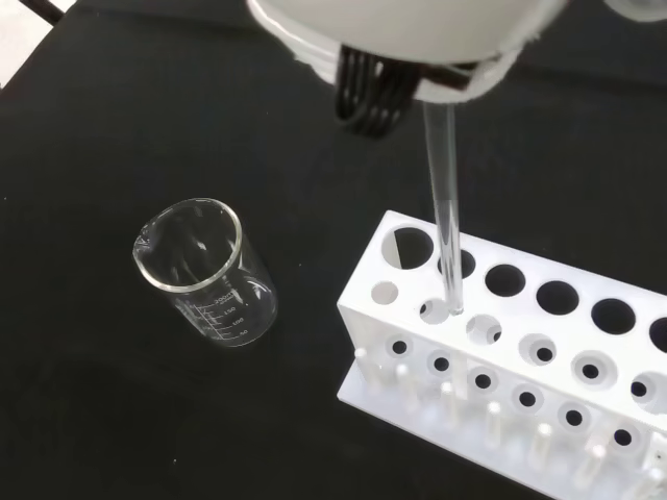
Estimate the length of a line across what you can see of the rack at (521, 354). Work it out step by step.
Real size ≈ 13.4 cm
Edge pixels: (481, 465), (545, 259)
Size in pixels = √((545 − 481)² + (465 − 259)²) = 216 px
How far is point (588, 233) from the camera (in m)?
0.46
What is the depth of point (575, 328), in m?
0.34
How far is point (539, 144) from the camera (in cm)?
51.3
